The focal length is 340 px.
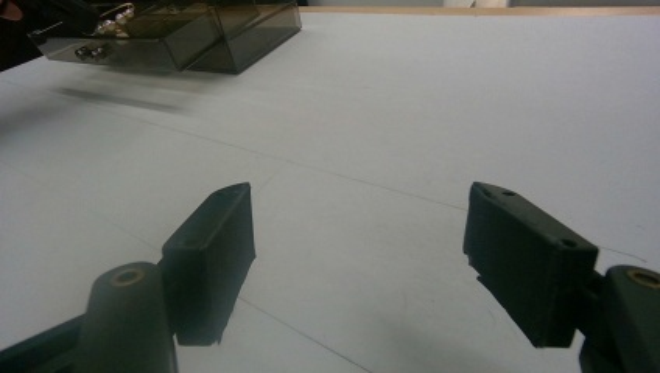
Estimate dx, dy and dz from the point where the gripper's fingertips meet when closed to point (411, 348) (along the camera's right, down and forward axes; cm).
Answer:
(2.3, 5.6, 1.7)

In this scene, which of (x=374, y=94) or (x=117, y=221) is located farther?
(x=374, y=94)

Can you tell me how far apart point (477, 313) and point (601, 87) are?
0.209 metres

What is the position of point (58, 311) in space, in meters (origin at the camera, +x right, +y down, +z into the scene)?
(-0.133, 0.062, 0.165)

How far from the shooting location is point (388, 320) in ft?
0.454

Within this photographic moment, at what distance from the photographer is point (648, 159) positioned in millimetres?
183

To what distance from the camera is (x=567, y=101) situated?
0.763ft

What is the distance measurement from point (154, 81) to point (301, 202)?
280 millimetres

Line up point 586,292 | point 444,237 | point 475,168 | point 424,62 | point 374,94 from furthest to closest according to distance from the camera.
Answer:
point 424,62 → point 374,94 → point 475,168 → point 444,237 → point 586,292

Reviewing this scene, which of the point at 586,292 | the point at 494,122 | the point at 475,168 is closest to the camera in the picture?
the point at 586,292

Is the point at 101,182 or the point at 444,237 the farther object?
the point at 101,182

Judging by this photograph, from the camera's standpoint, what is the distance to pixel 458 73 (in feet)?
0.936

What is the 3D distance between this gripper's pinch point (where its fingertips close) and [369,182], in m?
0.090

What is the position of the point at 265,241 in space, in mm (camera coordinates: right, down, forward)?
(-34, 29, 179)

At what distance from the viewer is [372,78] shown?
30.1 centimetres

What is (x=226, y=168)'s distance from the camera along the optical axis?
0.763 ft

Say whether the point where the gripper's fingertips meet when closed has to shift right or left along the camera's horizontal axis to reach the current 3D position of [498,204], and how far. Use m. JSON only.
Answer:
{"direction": "right", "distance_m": 0.034}

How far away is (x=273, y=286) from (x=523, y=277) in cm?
11.1

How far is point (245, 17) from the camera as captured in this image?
1.122ft

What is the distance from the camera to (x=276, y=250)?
6.84 inches

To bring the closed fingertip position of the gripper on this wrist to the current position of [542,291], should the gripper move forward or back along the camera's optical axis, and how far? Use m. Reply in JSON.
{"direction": "back", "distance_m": 0.042}

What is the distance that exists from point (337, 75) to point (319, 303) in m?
0.230

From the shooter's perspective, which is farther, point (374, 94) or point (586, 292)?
point (374, 94)

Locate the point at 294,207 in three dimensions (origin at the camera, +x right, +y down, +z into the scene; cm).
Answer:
(-2.0, 1.2, 19.5)

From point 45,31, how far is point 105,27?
0.193ft

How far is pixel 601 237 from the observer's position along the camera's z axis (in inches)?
6.00

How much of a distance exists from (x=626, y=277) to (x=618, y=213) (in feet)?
0.420
